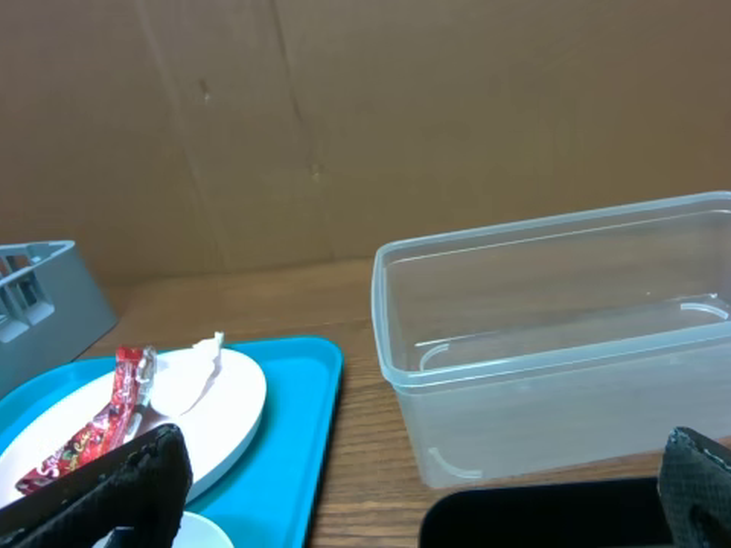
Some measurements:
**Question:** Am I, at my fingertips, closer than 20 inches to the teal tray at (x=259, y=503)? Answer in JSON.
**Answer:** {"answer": true}

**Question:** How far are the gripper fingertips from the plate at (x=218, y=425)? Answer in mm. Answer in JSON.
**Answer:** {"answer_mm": 329}

